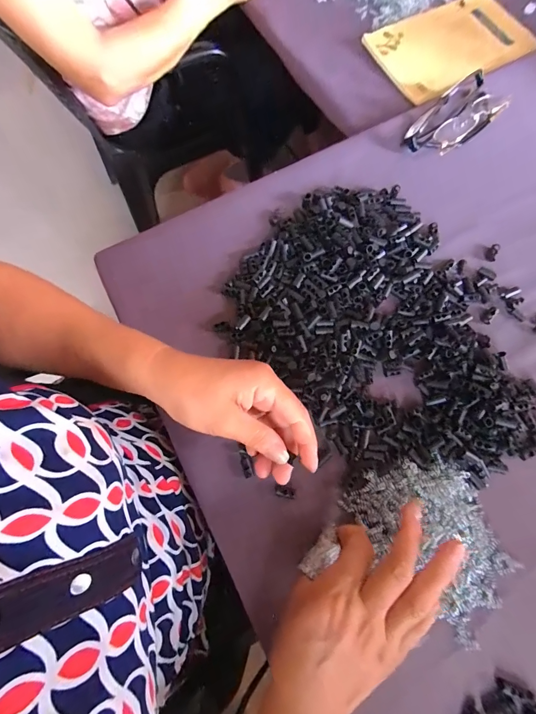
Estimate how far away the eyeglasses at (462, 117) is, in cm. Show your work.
Opposite edges: (405, 146), (483, 75)
Real span ≈ 12.7 cm
Apparent span = √((483 − 405)² + (146 − 75)²) = 105 px
Focal length ≈ 340 px
Distance = focal length × real span / apparent span = 340 × 12.7 / 105 = 41.1 cm
